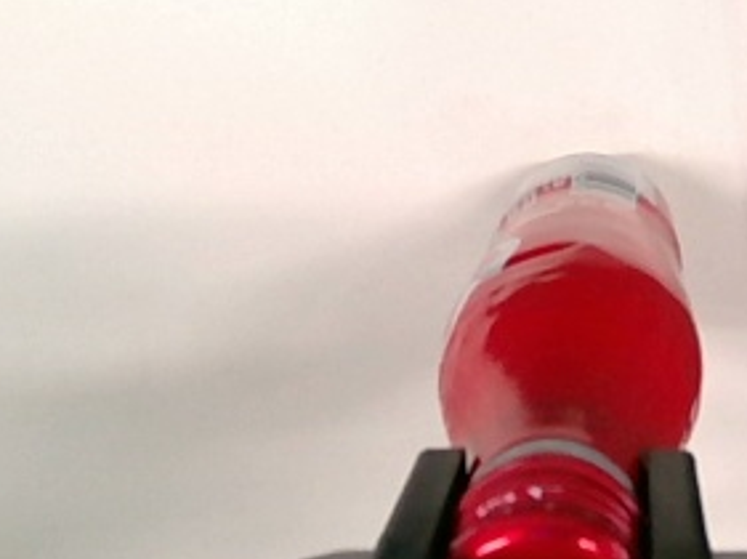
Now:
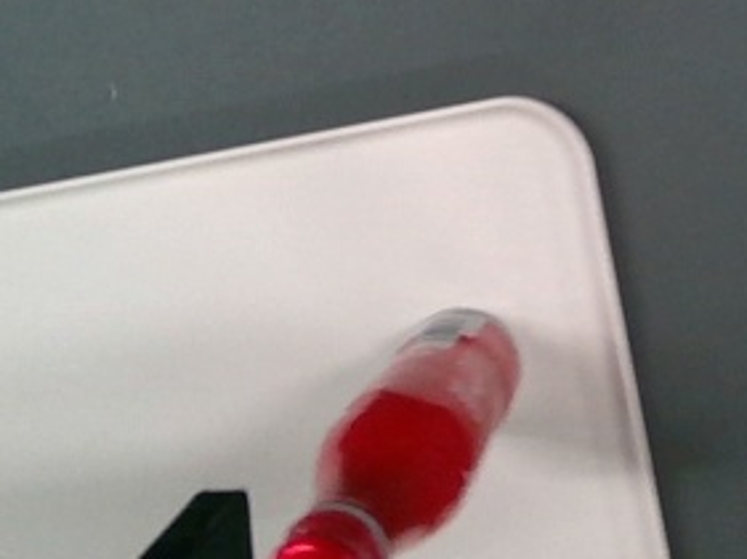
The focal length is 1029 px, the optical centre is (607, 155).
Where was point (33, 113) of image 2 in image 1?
out of view
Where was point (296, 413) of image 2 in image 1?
[359, 278]
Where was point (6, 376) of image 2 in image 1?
out of view
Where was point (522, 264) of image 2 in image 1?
[683, 79]
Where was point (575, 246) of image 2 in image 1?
out of view
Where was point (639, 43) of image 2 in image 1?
out of view
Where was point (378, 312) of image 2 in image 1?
[479, 141]
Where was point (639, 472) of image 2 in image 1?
out of view
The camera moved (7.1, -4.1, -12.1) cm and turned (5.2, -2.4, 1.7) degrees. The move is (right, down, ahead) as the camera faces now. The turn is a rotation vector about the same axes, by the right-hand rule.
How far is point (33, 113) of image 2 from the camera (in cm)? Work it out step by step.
Same point in image 1: out of view, so can't triangulate
Depth by eye ≈ 43.3 cm
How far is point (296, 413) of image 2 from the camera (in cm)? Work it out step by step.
Same point in image 1: (359, 278)
Lens distortion: small
Without the rotation = (359, 278) rotated by (-5.2, 2.4, -1.7) degrees = (406, 379)
Parallax in x = 406 − 296 = 110 px
Pixels from centre = 406 − 607 = -201 px
Depth = (focal length × move right − pixels from centre × move ahead) / parallax = (1029 × 7.1 − (-201) × (-12.1)) / 110 = (7305.9 − 2432.1) / 110 = 4873.8 / 110 = 44.3 cm
